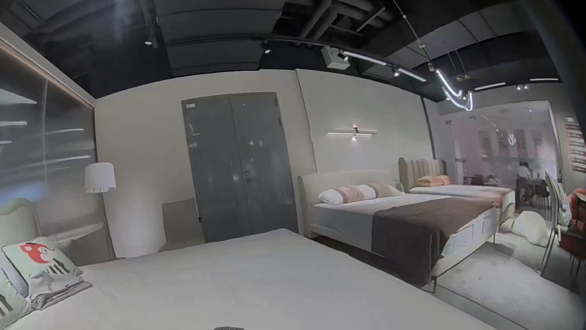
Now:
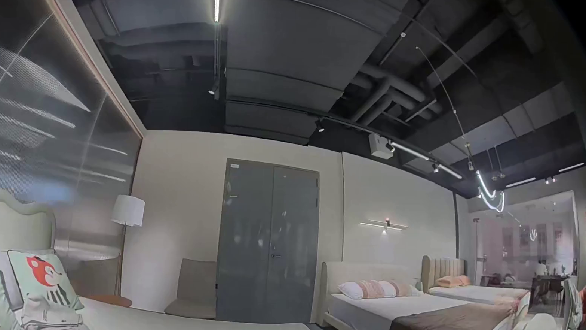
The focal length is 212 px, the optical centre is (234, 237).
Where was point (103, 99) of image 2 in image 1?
[46, 86]
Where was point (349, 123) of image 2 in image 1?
[297, 39]
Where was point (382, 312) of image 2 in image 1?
[363, 210]
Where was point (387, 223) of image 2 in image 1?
[356, 129]
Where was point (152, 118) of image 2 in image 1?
[98, 86]
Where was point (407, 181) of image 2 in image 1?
[369, 89]
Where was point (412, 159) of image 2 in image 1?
[370, 66]
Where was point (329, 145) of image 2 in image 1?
[281, 65]
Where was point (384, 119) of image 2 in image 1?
[334, 31]
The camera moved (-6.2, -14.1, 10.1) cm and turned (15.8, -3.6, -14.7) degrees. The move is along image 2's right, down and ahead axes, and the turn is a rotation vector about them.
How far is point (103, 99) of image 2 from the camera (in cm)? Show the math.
Match in image 1: (46, 86)
Lens distortion: too large to triangulate
Depth: about 172.6 cm
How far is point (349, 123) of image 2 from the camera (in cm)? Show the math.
Match in image 1: (297, 39)
Lens distortion: too large to triangulate
Depth: about 232.8 cm
